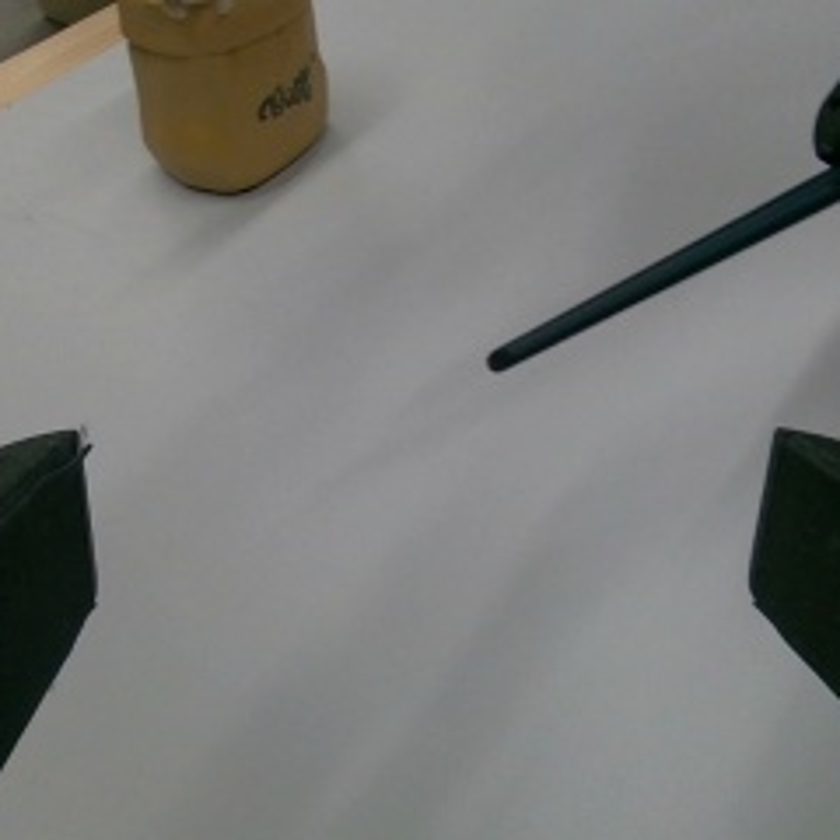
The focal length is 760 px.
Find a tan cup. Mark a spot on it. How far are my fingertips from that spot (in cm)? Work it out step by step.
Where the fingertips would meet: pixel (408, 470), depth ≈ 11.4 cm
Tan cup: pixel (232, 89), depth ≈ 29.1 cm
Ahead = object depth - fingertip depth = 29.1 - 11.4 = 17.7 cm
Right of the fingertips ≈ -5.2 cm
Down from the fingertips ≈ -13.4 cm
Straight-line distance = sqrt(ahead^2 + right^2 + down^2) = sqrt(17.7^2 + (-5.2)^2 + (-13.4)^2) = 22.8 cm
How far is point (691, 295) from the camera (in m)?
0.258
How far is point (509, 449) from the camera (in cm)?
22.8
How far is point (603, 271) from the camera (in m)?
0.270
